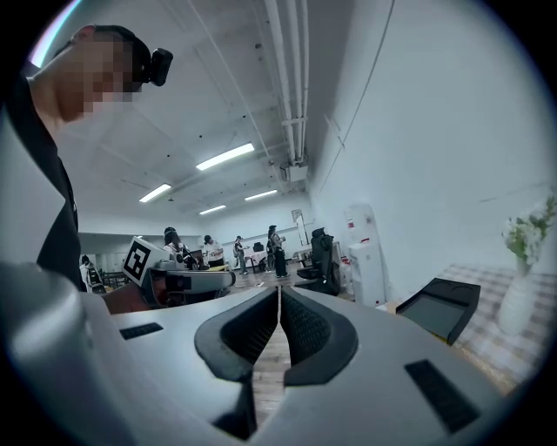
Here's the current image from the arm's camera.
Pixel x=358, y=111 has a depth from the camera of 3.1 ft.
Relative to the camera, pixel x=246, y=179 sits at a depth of 14.6 ft.
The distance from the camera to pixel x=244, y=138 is 9.2 ft.
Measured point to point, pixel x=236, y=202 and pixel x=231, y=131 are 9.1 ft apart.
